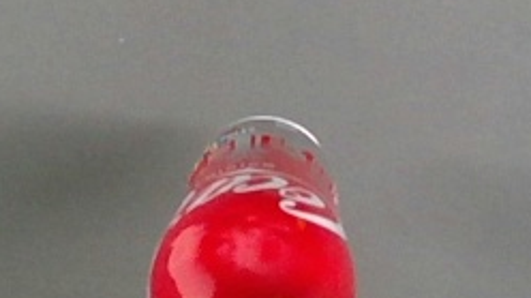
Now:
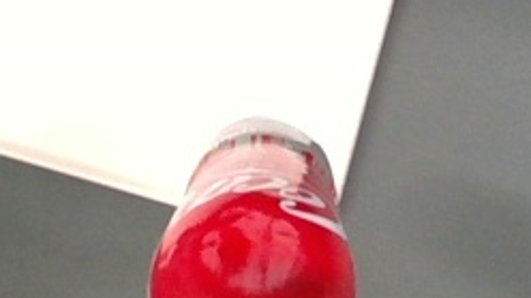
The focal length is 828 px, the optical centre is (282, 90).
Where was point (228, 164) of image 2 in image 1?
moved
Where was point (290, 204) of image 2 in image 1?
moved
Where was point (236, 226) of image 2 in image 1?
moved
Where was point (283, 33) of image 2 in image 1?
out of view
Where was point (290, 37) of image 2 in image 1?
out of view
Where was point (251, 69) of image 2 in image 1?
out of view
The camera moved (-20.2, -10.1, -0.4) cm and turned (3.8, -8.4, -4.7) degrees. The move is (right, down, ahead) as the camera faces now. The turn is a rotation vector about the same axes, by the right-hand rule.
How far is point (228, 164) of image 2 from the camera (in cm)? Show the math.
Match in image 1: it moved, so can't triangulate
Depth ~ 22.1 cm
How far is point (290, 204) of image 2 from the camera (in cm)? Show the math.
Match in image 1: it moved, so can't triangulate
Depth ~ 19.0 cm
